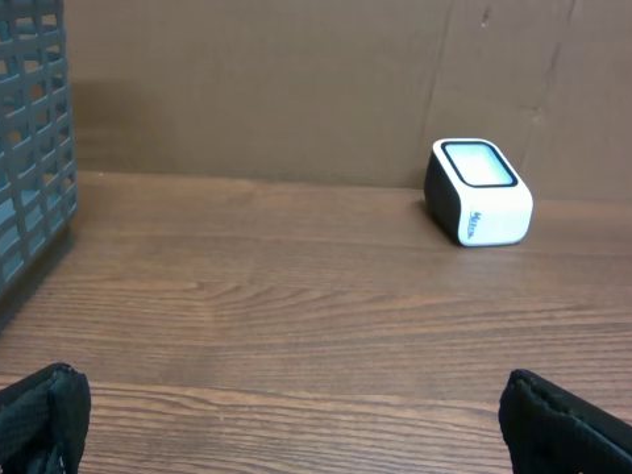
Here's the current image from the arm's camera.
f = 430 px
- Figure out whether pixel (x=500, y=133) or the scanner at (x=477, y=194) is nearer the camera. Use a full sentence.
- The nearer to the camera, of the scanner at (x=477, y=194) and pixel (x=500, y=133), is the scanner at (x=477, y=194).
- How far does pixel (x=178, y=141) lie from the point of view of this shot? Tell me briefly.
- The picture puts pixel (x=178, y=141) at a depth of 24.1 inches.
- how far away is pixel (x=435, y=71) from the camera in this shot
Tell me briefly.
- Pixel (x=435, y=71) is at a depth of 22.1 inches.
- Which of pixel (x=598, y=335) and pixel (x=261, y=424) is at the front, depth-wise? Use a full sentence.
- Comparing how far pixel (x=598, y=335) and pixel (x=261, y=424) are from the camera, the nearer is pixel (x=261, y=424).
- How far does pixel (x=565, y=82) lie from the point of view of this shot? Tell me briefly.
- The z-distance from the camera to pixel (x=565, y=82) is 22.4 inches.
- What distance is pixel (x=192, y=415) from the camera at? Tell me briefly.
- The depth of pixel (x=192, y=415) is 10.9 inches.
